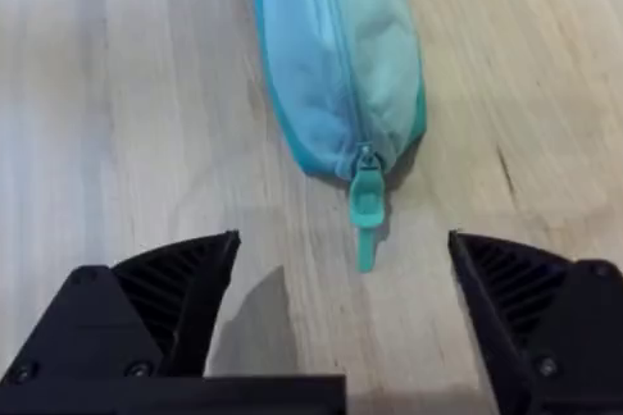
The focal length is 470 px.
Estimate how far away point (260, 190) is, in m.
0.279
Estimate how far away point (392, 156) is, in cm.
23.6
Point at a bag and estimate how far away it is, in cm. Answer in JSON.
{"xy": [336, 26], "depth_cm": 22.0}
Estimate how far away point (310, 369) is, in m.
0.246
